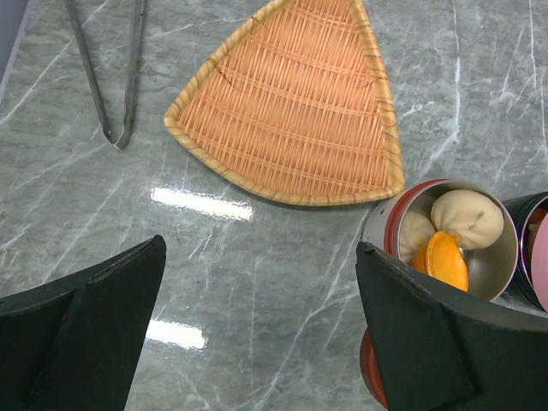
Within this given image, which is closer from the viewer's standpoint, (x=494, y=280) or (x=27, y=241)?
(x=494, y=280)

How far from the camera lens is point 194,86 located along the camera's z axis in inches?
12.22

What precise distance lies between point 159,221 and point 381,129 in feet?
0.78

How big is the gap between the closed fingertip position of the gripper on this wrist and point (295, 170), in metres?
0.20

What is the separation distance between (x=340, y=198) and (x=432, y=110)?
0.535 ft

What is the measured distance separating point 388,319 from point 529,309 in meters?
0.36

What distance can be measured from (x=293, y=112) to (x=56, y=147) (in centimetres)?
23.8

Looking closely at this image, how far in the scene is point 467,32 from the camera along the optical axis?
1.285ft

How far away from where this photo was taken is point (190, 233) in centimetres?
33.1

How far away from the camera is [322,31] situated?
33.5 cm

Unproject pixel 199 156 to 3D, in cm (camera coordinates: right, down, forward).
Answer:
(-6.6, -4.7, 30.6)

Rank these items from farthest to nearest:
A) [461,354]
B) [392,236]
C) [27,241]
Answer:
1. [27,241]
2. [392,236]
3. [461,354]

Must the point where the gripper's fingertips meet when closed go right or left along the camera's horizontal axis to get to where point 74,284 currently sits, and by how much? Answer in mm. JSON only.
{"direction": "left", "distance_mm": 48}

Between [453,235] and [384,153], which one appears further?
[384,153]

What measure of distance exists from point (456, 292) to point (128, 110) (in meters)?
0.34

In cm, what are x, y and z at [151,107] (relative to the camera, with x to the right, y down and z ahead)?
(-12.3, -10.2, 34.1)

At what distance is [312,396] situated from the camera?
32.6 centimetres

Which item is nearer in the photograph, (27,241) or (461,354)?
(461,354)

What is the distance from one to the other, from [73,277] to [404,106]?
0.37 meters

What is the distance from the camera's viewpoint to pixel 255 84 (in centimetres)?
33.6

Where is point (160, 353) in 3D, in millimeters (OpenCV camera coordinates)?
(-106, 138, 316)

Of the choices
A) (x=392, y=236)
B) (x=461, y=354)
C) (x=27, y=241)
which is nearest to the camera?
(x=461, y=354)

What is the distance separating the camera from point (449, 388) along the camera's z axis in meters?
0.07

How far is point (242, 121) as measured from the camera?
0.33m

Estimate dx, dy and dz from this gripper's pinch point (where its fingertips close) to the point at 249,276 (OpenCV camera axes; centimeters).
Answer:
(-1.7, 5.1, 18.3)

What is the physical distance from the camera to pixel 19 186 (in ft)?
1.04

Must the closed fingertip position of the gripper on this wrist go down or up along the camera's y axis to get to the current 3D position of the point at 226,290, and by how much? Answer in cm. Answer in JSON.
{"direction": "down", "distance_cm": 6.4}
